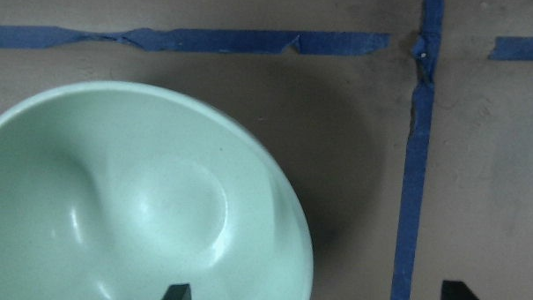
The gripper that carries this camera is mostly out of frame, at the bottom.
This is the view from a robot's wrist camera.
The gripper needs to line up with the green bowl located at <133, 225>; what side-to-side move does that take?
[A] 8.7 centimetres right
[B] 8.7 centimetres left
B
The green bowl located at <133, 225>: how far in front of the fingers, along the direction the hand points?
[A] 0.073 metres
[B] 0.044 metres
B
